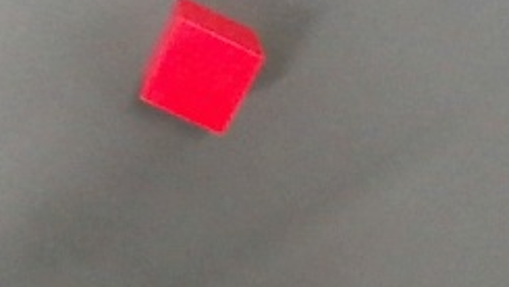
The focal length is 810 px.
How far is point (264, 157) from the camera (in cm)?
35.5
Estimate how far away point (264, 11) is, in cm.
32.4
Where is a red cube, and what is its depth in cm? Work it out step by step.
Location: (206, 65)
Edge pixels: (158, 46), (249, 88)
Apparent span = sqrt((249 - 158)^2 + (88 - 46)^2) = 100 px
Physical span: about 3.7 cm
Distance = focal length * physical span / apparent span = 810 * 3.7 / 100 = 30.0 cm
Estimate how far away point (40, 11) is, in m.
0.323
